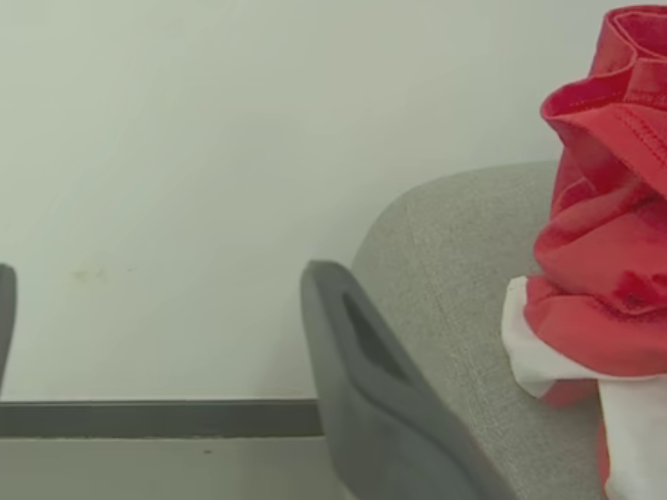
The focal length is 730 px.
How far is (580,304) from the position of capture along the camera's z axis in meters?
0.326

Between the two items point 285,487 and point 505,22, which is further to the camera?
point 285,487

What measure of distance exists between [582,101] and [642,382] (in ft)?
0.425

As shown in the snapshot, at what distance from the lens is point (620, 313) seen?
319 millimetres

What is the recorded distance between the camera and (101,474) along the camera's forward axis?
2.386 feet

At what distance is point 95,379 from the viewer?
2.387ft

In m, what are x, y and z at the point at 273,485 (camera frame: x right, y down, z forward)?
(-0.062, 0.240, 0.731)

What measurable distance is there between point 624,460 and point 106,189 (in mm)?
483

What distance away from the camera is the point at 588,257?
1.102ft

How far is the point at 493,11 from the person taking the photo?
58.1 centimetres

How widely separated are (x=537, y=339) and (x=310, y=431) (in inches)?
19.18

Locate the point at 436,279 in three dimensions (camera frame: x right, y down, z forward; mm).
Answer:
(60, 18, 459)

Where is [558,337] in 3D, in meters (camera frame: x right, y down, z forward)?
(0.087, 0.035, 0.309)

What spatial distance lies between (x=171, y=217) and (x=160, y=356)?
0.526 ft

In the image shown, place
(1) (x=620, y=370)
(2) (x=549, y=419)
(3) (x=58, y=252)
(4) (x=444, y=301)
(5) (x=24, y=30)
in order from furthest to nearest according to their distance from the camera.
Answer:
(3) (x=58, y=252)
(5) (x=24, y=30)
(4) (x=444, y=301)
(2) (x=549, y=419)
(1) (x=620, y=370)

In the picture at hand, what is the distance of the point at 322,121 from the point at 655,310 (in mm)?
347

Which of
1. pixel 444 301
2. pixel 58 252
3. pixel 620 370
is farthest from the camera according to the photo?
pixel 58 252

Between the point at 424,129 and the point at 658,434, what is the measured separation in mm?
392

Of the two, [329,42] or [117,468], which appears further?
[117,468]

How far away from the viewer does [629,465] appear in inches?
10.49

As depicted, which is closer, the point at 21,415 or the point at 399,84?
the point at 399,84

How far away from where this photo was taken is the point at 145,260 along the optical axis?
26.05 inches

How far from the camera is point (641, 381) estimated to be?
0.918ft
